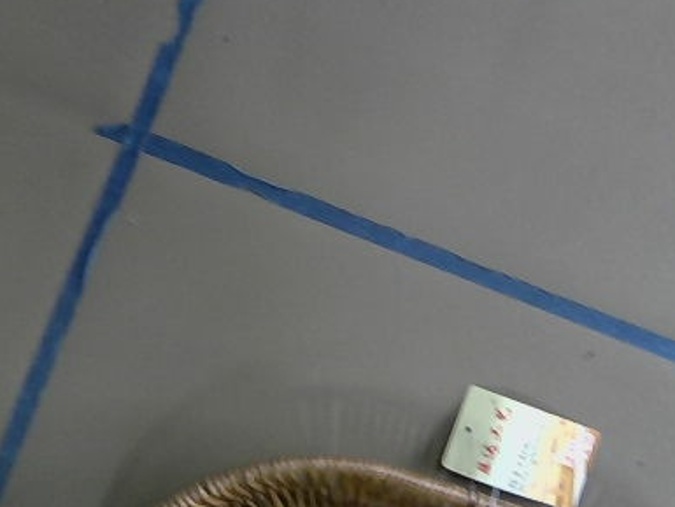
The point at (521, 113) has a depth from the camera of 38.2 cm.
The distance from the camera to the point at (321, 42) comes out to 37.6 cm.
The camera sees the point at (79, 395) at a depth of 39.0 cm.
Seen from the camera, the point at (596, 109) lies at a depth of 38.3 cm.
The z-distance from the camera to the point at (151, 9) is 37.2 cm.
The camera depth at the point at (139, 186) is 38.1 cm.
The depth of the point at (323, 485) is 36.7 cm.
